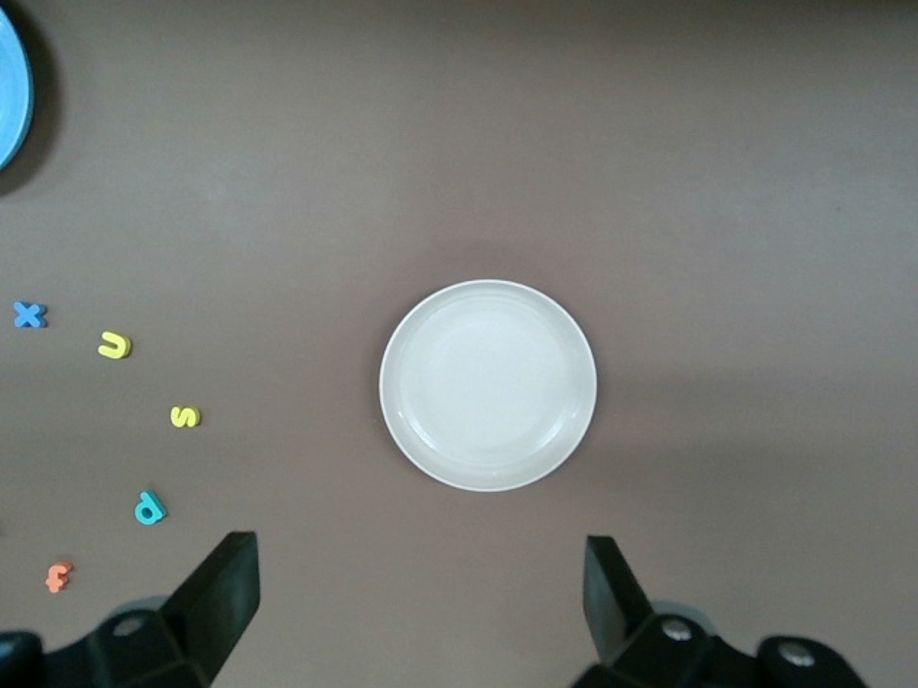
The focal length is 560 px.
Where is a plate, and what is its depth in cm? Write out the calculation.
Pixel: (489, 369)
Endpoints: (380, 385), (595, 385)
Apparent size = 595 - 380 = 215 px
Actual size ≈ 19.8 cm
Depth = focal length · actual size / apparent size = 560 · 19.8 / 215 = 51.6 cm
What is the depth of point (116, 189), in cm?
51.2
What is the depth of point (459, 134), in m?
0.501
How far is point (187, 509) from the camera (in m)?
0.554
